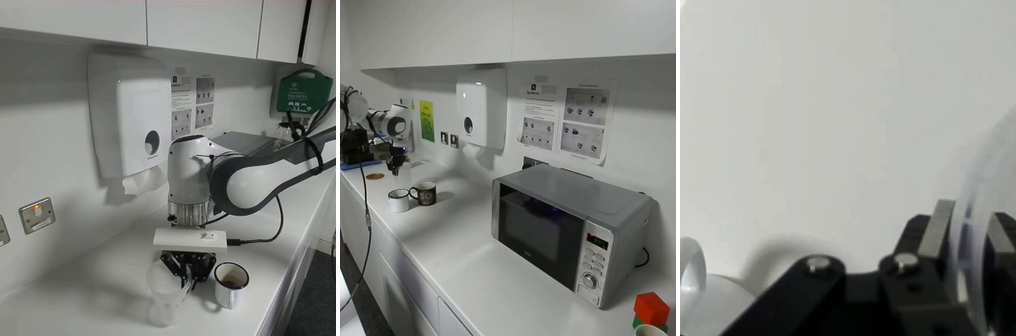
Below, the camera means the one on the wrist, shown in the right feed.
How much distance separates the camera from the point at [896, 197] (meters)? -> 0.291 meters
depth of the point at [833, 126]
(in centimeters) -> 28.6 centimeters
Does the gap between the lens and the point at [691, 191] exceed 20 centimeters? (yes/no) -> yes
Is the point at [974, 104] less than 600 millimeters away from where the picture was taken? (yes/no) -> yes
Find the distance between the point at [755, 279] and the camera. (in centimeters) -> 30.1 centimeters
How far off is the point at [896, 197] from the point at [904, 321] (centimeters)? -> 19.0 centimeters
